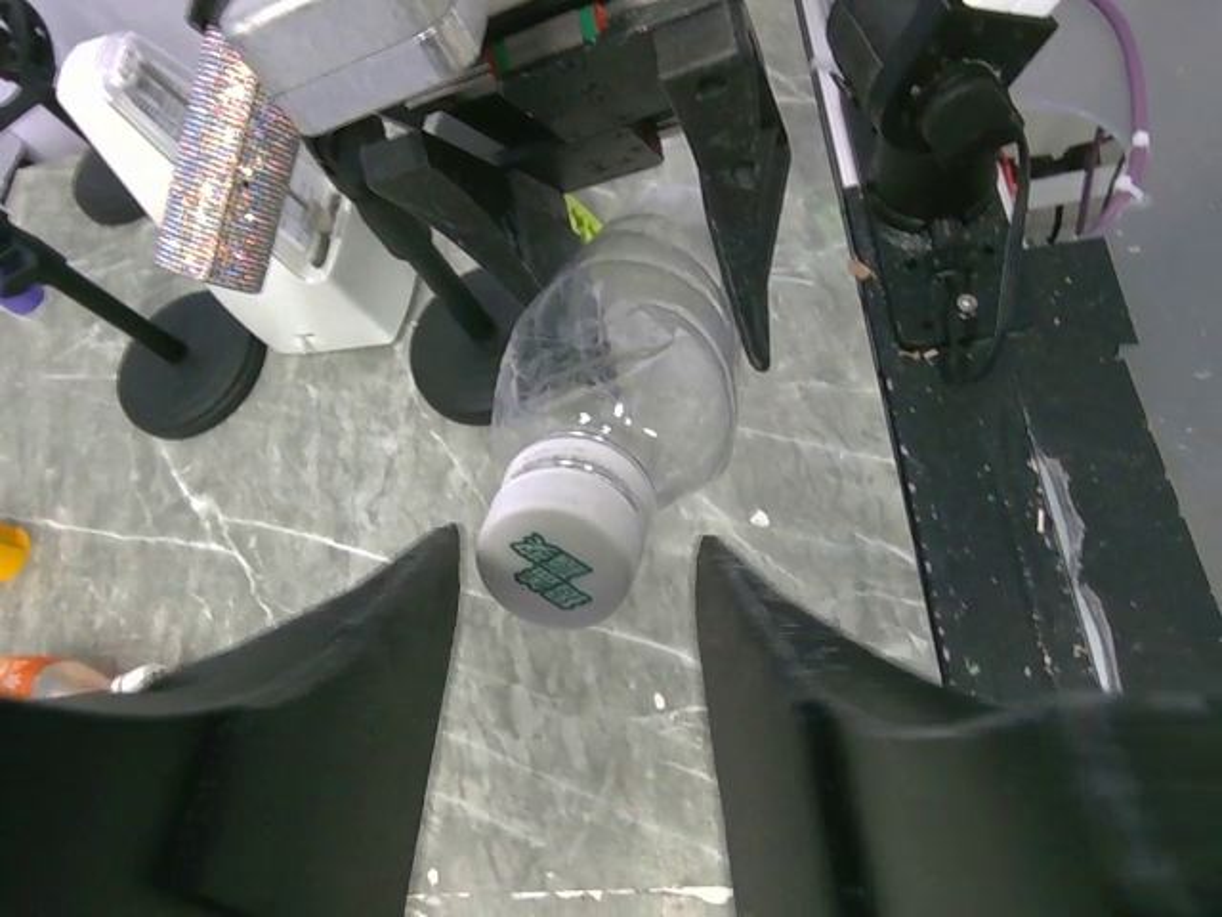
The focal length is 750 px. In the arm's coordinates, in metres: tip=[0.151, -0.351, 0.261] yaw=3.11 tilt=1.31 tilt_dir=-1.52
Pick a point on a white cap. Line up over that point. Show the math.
White cap: at (566, 526)
Spot straight below the gripper: (578, 552)
Error right in the image ≈ 0.005 m
Error up in the image ≈ -0.002 m
Image right, in the arm's axes = (cos(yaw), sin(yaw)) = (cos(3.11), sin(3.11)) = (-1.000, 0.032)
Image up, in the arm's axes = (-sin(yaw), cos(yaw)) = (-0.032, -1.000)
Move = error right × image right + error up × image up = 0.005 × (-1.000, 0.032) + (-0.002) × (-0.032, -1.000) = (-0.005, 0.002) m
Target = tip + move = (0.151, -0.351) + (-0.005, 0.002) = (0.146, -0.349) m
Length of the move = √((-0.005)² + 0.002²) = 0.005 m
Lined up before the move (within 0.02 m)? 0.005 < 0.02, so yes
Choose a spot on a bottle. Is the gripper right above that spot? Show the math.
Bottle: at (617, 402)
Spot straight below the gripper: (578, 552)
Error right in the image ≈ 0.010 m
Error up in the image ≈ 0.029 m
Image right, in the arm's axes = (cos(yaw), sin(yaw)) = (cos(3.11), sin(3.11)) = (-1.000, 0.032)
Image up, in the arm's axes = (-sin(yaw), cos(yaw)) = (-0.032, -1.000)
Move = error right × image right + error up × image up = 0.010 × (-1.000, 0.032) + 0.029 × (-0.032, -1.000) = (-0.011, -0.029) m
Target = tip + move = (0.151, -0.351) + (-0.011, -0.029) = (0.140, -0.380) m
Length of the move = √((-0.011)² + (-0.029)²) = 0.031 m
Lined up (within 0.02 m)? 0.031 ≥ 0.02, so no
